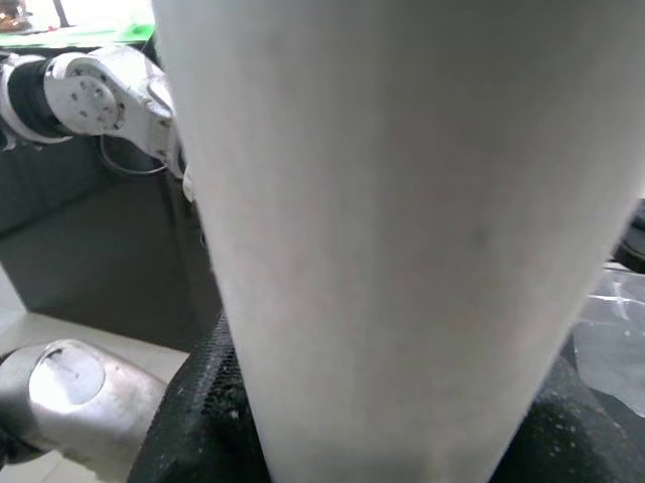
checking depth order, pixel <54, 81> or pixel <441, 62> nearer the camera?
The closer one is pixel <441, 62>.
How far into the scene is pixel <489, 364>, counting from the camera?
5.4 cm.
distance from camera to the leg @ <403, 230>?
4.4 cm, roughly.
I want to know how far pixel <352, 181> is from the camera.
Its depth is about 4.2 cm.
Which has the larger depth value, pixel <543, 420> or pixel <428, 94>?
Pixel <543, 420>, it's more distant.
